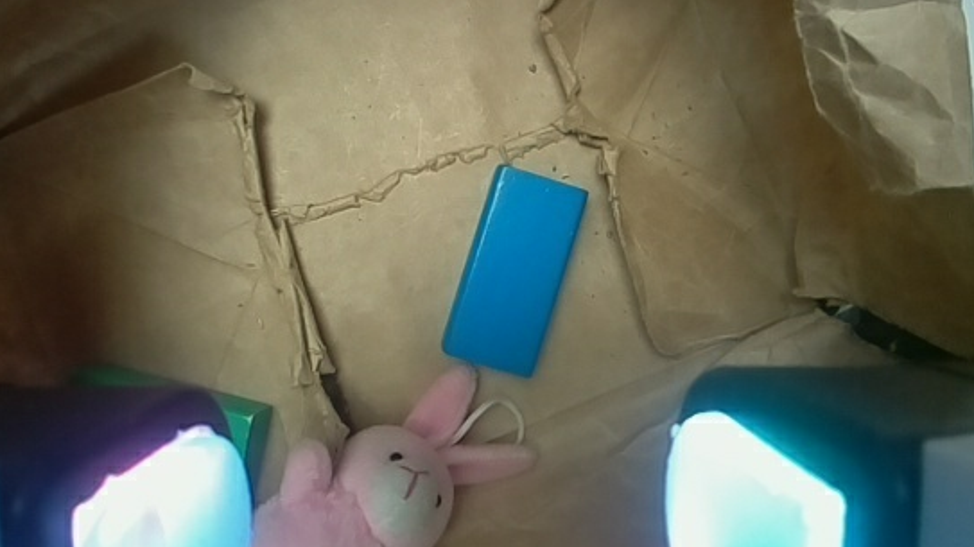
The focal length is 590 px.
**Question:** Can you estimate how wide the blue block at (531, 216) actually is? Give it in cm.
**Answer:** 2.9

